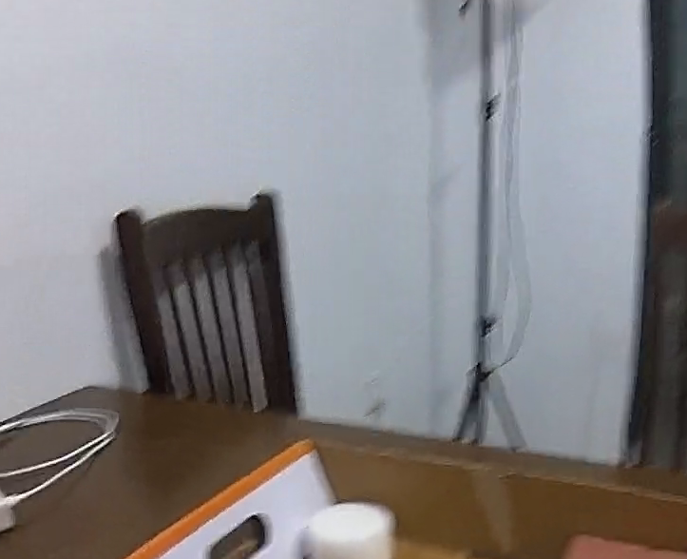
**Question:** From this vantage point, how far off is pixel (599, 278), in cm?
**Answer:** Around 183.7 centimeters.

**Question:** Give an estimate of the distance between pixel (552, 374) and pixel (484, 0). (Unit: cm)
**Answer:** Around 104.6 centimeters.

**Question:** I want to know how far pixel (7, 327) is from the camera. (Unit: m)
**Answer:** Around 0.826 meters.

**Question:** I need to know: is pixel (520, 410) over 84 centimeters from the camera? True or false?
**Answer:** True.

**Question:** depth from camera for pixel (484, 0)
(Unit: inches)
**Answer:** Around 66.7 inches.

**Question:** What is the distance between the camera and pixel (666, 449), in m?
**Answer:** Around 1.238 meters.

